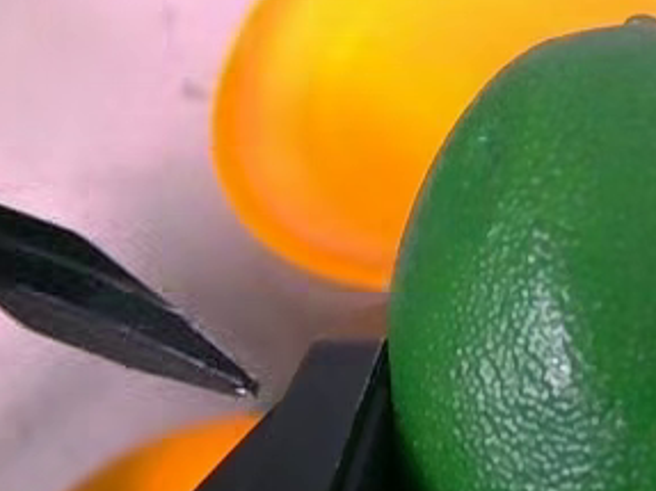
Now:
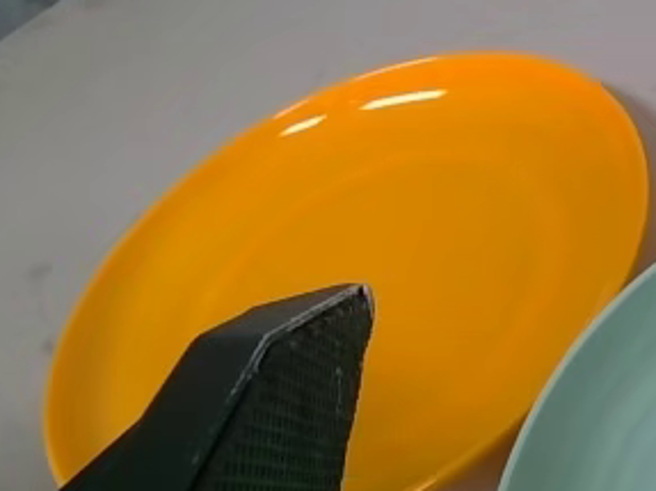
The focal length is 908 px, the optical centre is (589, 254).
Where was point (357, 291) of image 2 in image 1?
on the gripper
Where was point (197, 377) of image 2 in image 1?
on the gripper
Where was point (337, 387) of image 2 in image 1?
on the gripper
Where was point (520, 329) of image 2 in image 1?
hidden
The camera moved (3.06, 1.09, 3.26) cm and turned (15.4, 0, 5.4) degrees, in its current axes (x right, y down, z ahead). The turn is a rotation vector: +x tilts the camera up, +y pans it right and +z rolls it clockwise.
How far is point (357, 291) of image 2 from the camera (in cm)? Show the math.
Match in image 1: it moves with the camera, so can't triangulate
Depth ≈ 9.7 cm
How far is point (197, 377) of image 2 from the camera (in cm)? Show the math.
Match in image 1: it moves with the camera, so can't triangulate
Depth ≈ 7.2 cm
